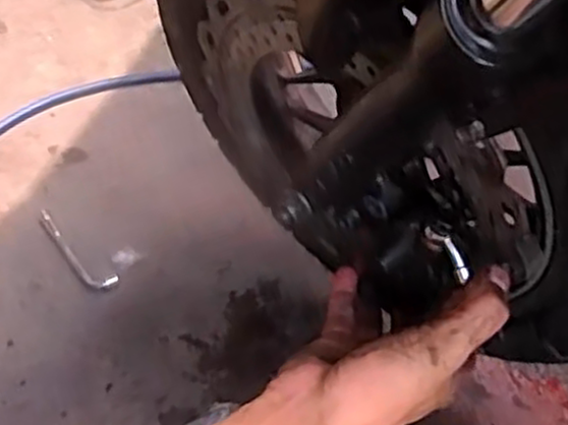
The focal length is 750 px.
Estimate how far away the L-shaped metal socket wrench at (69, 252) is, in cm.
74.6
